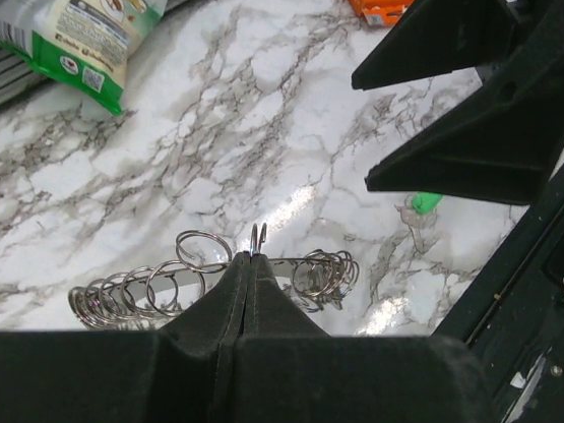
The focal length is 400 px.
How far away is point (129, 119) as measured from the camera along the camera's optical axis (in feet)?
1.361

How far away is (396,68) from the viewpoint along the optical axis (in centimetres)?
27.2

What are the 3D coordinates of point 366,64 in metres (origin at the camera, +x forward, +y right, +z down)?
(0.272, 0.057, -0.100)

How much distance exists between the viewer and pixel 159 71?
44.4 cm

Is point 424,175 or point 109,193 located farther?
point 109,193

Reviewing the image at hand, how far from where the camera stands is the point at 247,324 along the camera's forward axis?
8.3 centimetres

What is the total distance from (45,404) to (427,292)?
42.0cm

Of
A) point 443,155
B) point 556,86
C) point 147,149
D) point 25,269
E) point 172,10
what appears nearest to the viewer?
point 556,86

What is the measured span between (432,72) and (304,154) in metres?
0.187

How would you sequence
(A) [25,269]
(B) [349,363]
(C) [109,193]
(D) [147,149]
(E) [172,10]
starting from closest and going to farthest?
1. (B) [349,363]
2. (A) [25,269]
3. (C) [109,193]
4. (D) [147,149]
5. (E) [172,10]

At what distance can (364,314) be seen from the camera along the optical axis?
0.388m

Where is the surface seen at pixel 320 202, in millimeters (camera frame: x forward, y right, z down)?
(422, 40, -9)

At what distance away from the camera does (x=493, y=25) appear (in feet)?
0.768

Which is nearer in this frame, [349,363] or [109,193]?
[349,363]

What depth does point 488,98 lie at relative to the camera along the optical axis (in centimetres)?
17.2

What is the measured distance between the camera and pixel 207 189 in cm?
40.3

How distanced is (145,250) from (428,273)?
285 mm

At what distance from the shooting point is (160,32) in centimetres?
46.4

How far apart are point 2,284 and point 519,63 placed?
15.72 inches

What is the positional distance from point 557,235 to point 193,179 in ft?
1.374

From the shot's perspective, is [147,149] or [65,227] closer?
[65,227]

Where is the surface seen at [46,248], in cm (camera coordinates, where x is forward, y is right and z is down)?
(35.2, -21.4, 3.4)

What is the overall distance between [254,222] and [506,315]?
11.02 inches
